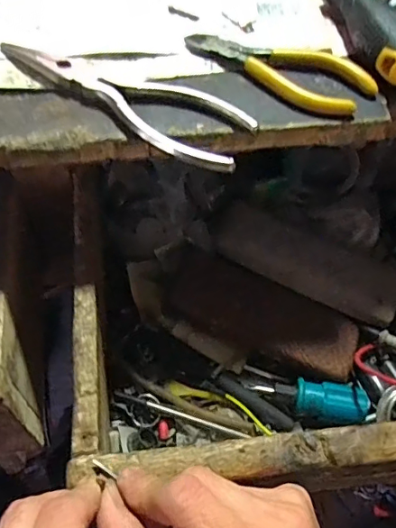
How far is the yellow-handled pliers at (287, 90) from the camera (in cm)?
29.9
